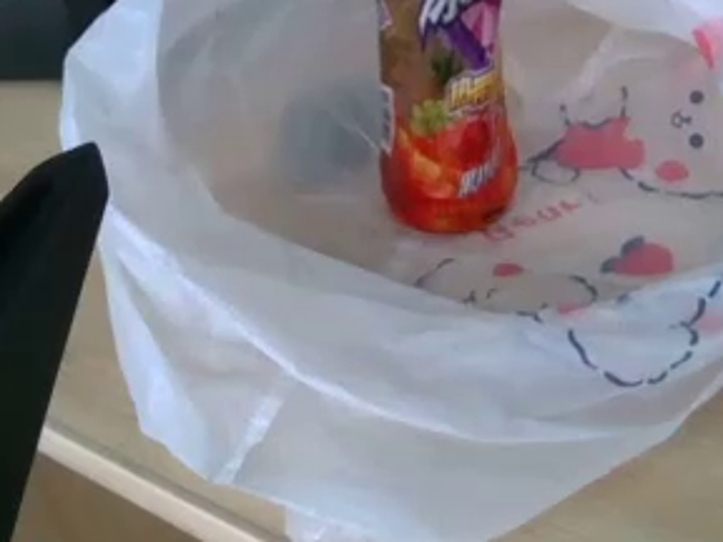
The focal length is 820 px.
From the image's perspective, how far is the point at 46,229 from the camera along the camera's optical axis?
3.86 inches

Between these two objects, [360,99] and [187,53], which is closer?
[187,53]

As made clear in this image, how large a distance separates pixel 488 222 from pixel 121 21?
0.182 m

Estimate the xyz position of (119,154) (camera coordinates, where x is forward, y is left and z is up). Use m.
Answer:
(0.276, 0.082, 0.040)

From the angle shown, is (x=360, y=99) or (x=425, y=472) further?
(x=360, y=99)

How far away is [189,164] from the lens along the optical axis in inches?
12.89

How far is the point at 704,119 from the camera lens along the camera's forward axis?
1.269 ft

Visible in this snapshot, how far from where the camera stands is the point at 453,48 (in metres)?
0.322

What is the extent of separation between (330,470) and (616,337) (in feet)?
0.339

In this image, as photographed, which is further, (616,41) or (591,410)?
(616,41)

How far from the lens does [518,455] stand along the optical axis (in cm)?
25.7

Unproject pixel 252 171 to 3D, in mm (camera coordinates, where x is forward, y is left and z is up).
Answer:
(384, 51, 47)

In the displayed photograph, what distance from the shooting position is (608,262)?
34.9cm

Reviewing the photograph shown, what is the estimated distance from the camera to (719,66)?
1.228ft

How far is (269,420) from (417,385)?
0.164 ft

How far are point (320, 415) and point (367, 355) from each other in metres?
0.028

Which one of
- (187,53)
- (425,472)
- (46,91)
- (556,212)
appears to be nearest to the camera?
(425,472)

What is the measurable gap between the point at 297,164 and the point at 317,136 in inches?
0.79

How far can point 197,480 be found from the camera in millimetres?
286

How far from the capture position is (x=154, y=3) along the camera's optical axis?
0.278 metres

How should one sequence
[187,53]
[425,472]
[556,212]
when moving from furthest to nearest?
1. [556,212]
2. [187,53]
3. [425,472]

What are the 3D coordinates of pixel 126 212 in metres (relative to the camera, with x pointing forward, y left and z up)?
(0.272, 0.078, 0.020)

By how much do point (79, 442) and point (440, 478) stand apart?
0.140 meters
